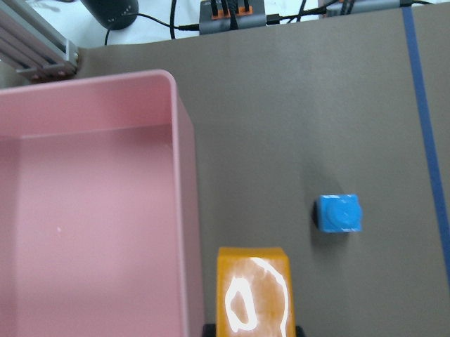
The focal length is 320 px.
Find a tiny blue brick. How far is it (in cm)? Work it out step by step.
Location: (339, 213)
Edges: (318, 214), (361, 212)
Apparent size = √((361 - 318)² + (214 - 212)²) = 43 px
Real size ≈ 3.7 cm
Distance from the camera = focal length × real size / apparent size = 320 × 3.7 / 43 = 27.5 cm
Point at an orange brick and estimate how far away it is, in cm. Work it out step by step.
Location: (253, 291)
Edges: (216, 292), (292, 292)
Apparent size = 292 - 216 = 76 px
Real size ≈ 3.1 cm
Distance from the camera = focal length × real size / apparent size = 320 × 3.1 / 76 = 13.1 cm
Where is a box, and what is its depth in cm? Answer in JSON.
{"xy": [176, 176], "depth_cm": 24.2}
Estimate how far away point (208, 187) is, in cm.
34.1
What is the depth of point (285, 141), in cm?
34.0
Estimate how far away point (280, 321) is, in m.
0.129
